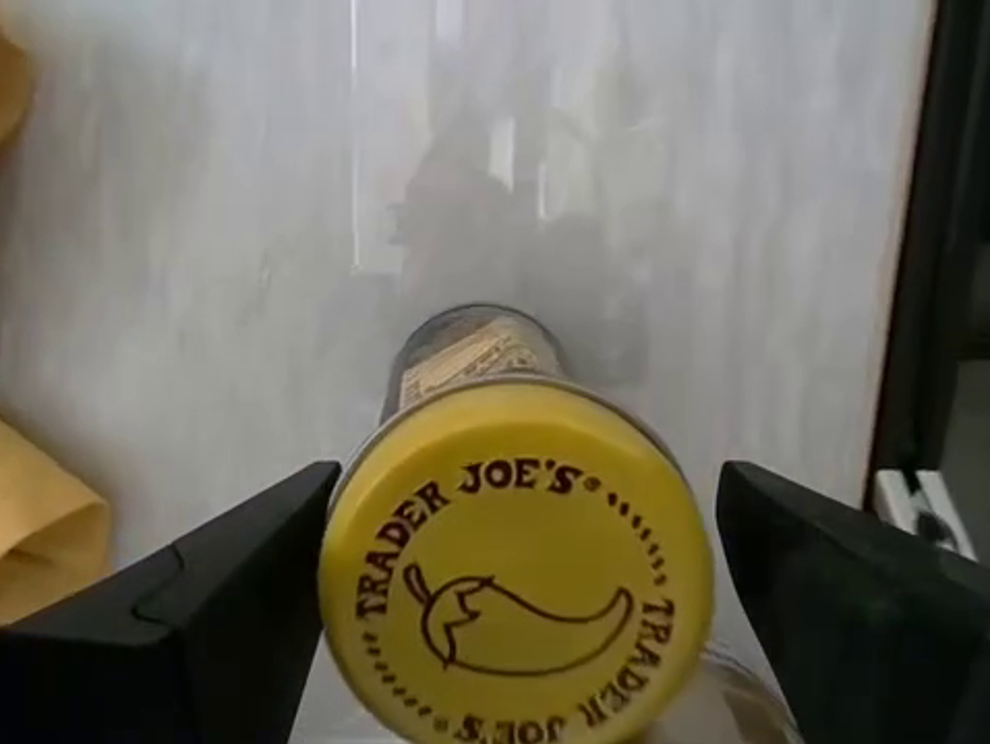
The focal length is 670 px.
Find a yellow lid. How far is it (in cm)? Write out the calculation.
Position in the image: (516, 560)
Edges: (322, 563), (709, 563)
Apparent size = 709 - 322 = 387 px
True size: about 4.5 cm
Distance from the camera = focal length * true size / apparent size = 670 * 4.5 / 387 = 7.8 cm
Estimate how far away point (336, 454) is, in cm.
18.9
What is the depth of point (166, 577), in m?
0.07
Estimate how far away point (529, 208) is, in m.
0.18
